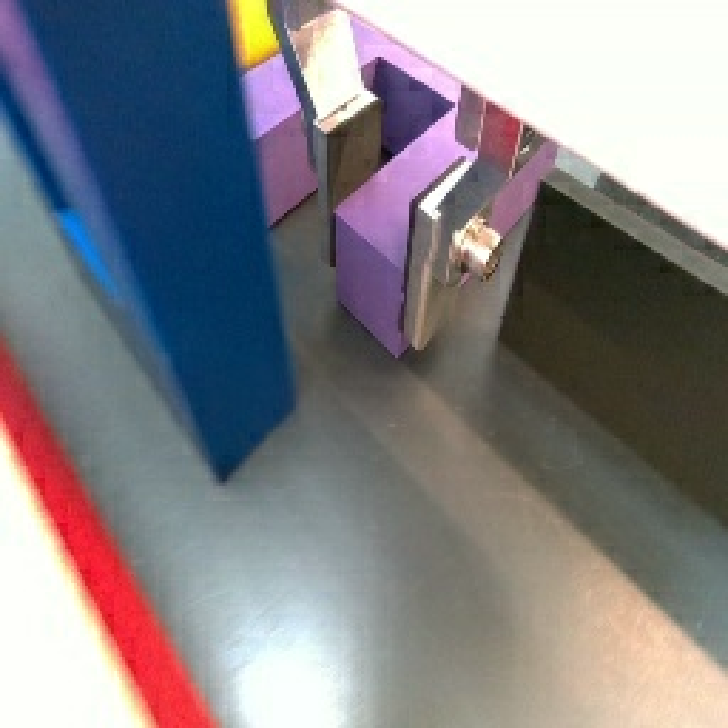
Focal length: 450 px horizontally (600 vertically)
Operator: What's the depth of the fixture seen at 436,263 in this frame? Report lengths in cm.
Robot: Looks like 12.2 centimetres.
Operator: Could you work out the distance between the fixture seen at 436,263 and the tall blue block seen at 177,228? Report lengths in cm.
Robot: Looks like 6.8 centimetres.
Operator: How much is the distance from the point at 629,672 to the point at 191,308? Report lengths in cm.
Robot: Somewhere around 12.0 centimetres.
